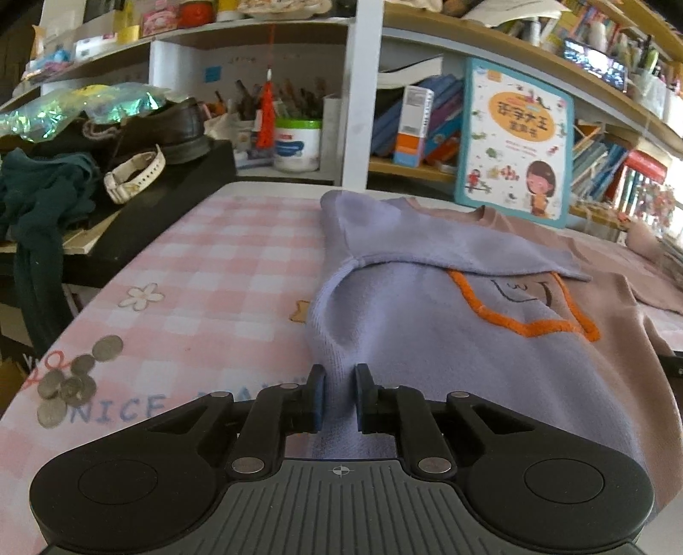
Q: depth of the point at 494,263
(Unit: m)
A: Approx. 0.283m
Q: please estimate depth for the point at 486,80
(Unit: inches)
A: Approx. 16.7in
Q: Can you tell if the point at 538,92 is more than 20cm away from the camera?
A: Yes
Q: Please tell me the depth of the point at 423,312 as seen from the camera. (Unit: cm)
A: Approx. 20.9cm
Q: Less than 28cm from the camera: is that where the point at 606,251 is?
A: No
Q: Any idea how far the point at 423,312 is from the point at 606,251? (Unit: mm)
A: Approx. 499mm
